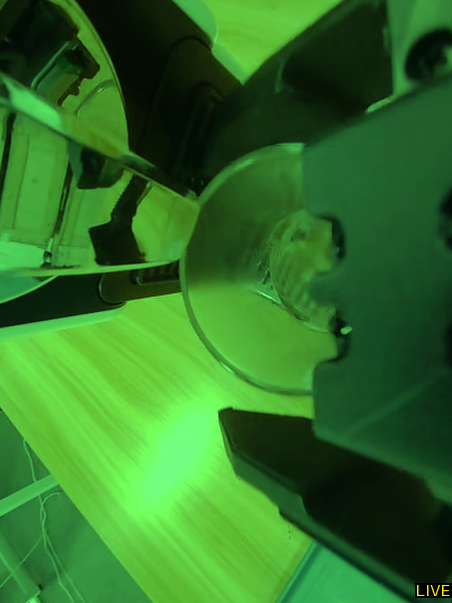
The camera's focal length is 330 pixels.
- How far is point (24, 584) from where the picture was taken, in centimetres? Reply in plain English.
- Measured from the camera, point (24, 584) is 210.4 cm away.
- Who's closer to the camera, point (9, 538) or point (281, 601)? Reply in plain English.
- In the depth comparison of point (9, 538) and point (281, 601), the closer one is point (281, 601).
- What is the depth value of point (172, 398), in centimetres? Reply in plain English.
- Point (172, 398) has a depth from the camera of 27.1 cm.
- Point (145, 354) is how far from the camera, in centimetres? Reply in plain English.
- Point (145, 354) sits 28.3 cm from the camera.
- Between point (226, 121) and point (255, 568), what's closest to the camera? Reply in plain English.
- Between point (226, 121) and point (255, 568), the lens is nearest to point (226, 121).
